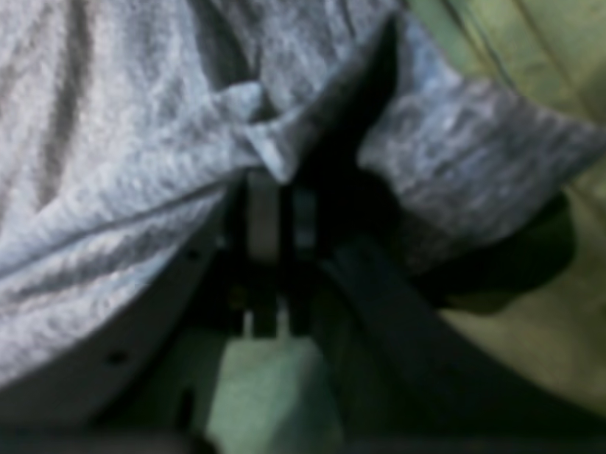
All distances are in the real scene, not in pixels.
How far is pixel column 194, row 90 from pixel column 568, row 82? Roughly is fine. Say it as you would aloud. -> Twelve centimetres.
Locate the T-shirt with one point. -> column 26, row 176
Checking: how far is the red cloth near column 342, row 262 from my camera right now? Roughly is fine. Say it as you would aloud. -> Can't see any red cloth.
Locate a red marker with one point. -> Not in this picture.
